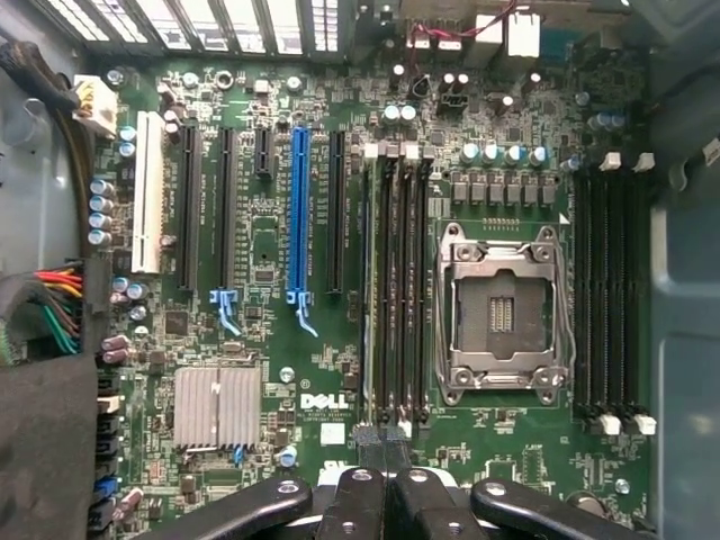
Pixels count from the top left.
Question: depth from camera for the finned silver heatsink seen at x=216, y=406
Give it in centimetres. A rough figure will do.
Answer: ~24 centimetres

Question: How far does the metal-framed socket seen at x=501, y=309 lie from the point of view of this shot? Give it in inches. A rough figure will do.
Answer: ~10 inches

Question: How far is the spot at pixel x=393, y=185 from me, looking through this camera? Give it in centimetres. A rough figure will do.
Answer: ~25 centimetres

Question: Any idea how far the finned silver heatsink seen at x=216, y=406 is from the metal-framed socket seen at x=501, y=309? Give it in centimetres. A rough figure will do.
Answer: ~17 centimetres

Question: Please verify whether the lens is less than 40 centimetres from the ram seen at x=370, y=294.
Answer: yes

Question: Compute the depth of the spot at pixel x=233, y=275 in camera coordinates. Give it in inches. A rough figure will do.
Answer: ~10 inches

